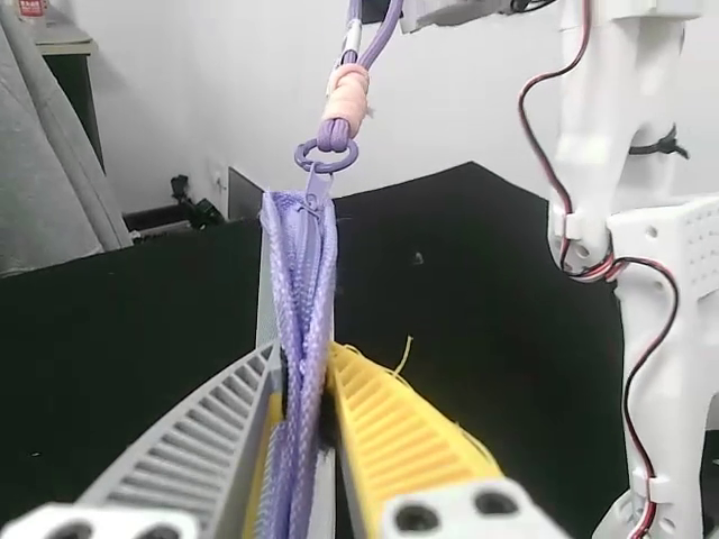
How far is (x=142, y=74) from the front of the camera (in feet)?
5.914

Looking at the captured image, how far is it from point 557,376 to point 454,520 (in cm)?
45.8

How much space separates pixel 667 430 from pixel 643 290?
0.078 metres

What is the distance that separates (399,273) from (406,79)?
0.533 meters

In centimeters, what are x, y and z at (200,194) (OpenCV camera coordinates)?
(-58.0, -27.5, 203.6)

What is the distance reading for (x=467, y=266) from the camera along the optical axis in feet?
2.126

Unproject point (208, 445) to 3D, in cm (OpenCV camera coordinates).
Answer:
(-2.5, 3.3, 9.3)

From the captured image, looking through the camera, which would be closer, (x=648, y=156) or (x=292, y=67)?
(x=648, y=156)

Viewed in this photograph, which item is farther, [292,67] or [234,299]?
[292,67]

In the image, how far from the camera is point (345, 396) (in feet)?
0.362

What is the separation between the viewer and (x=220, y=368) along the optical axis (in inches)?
17.90

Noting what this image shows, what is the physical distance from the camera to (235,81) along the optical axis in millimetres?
1556

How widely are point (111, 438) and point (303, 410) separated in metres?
0.325

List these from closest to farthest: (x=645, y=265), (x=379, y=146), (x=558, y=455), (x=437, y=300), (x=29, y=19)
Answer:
(x=645, y=265) < (x=558, y=455) < (x=437, y=300) < (x=379, y=146) < (x=29, y=19)

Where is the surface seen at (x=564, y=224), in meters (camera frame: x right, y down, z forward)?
(0.120, -0.021, 0.278)

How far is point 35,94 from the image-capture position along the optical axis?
64.1cm

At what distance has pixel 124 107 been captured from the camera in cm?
183.2

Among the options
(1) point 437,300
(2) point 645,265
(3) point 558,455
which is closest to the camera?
(2) point 645,265

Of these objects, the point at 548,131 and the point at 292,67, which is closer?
the point at 548,131

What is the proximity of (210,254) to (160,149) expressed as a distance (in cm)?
150.0

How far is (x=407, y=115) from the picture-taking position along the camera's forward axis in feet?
3.355

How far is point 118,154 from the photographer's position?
1902mm

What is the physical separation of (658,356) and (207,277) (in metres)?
0.446
